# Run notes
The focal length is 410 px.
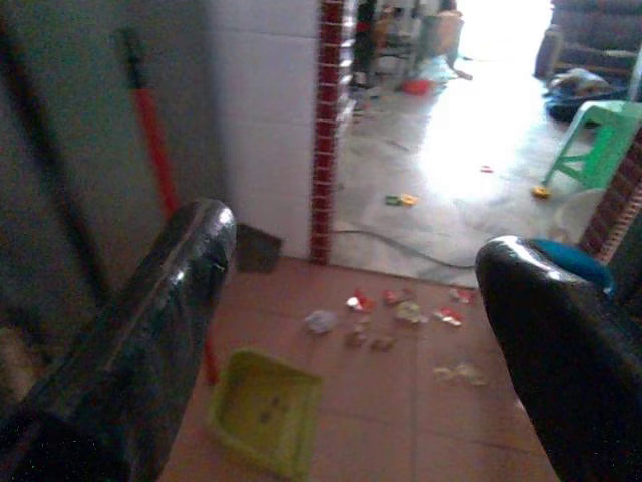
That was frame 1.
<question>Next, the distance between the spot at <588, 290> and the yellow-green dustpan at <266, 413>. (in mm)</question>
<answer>955 mm.</answer>
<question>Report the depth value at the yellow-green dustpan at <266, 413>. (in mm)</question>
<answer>927 mm.</answer>
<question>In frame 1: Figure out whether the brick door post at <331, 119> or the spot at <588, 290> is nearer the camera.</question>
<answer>The spot at <588, 290>.</answer>
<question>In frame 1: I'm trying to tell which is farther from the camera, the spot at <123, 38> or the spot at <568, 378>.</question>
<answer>The spot at <123, 38>.</answer>
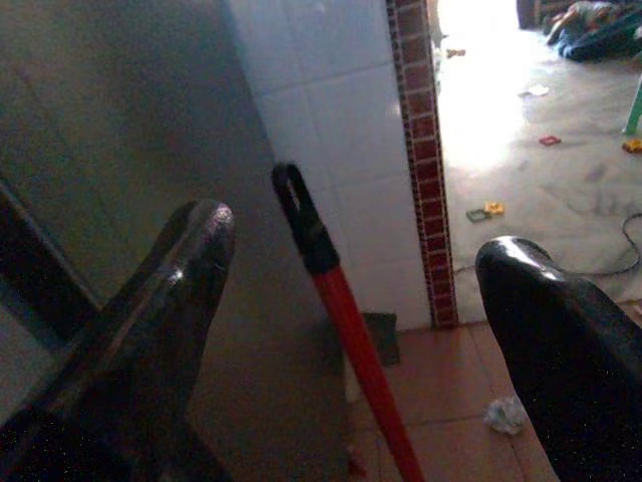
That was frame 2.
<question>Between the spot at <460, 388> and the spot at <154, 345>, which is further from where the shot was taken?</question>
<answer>The spot at <460, 388>.</answer>
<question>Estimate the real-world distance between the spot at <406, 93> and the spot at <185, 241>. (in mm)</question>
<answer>777 mm.</answer>
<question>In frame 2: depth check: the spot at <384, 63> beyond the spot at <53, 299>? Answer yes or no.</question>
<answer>Yes.</answer>
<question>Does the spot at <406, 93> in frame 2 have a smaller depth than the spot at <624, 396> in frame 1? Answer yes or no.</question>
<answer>No.</answer>
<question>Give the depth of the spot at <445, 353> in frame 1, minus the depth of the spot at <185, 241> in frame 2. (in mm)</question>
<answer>1017 mm.</answer>
